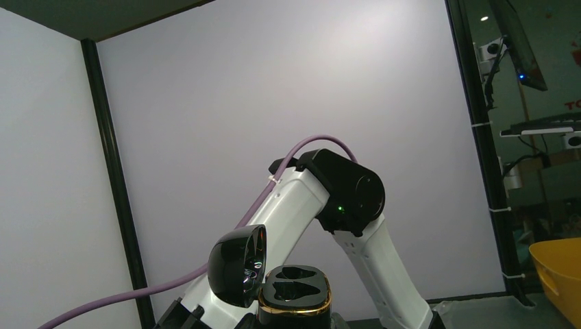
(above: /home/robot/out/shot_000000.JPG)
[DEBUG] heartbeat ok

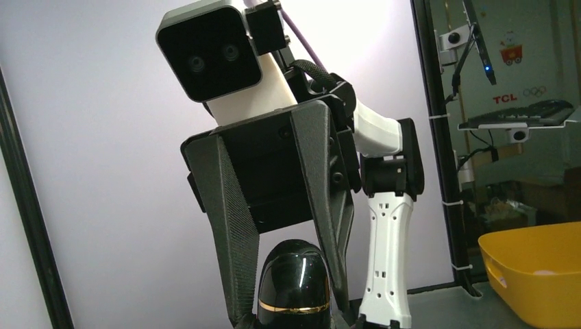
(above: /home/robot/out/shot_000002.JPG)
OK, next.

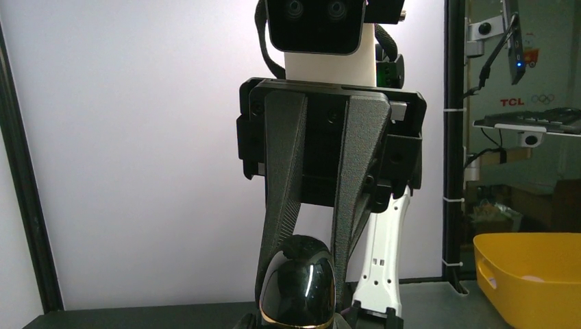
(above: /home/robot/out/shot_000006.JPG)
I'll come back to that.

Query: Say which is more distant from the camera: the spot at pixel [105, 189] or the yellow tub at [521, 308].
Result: the spot at pixel [105, 189]
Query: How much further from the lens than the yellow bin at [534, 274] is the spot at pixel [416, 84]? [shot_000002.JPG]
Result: approx. 0.176 m
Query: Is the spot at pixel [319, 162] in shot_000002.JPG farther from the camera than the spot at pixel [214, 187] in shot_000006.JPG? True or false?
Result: false
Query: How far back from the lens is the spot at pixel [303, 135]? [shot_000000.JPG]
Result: approx. 0.800 m
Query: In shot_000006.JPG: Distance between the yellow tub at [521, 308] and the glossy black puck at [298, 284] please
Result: approx. 0.644 m
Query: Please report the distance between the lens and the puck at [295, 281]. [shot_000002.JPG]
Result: approx. 0.082 m
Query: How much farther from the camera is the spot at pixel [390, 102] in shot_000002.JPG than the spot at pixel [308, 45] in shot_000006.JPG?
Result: 0.551 m
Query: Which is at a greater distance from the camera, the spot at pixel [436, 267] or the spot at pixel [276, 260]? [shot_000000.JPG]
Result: the spot at pixel [436, 267]
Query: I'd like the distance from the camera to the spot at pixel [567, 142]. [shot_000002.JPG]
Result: approx. 2.366 m
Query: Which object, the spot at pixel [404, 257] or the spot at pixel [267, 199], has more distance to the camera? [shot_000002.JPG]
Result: the spot at pixel [404, 257]
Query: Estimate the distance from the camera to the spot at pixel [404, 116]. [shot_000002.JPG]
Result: approx. 0.694 m
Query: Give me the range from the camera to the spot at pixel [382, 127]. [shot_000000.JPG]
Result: approx. 0.756 m
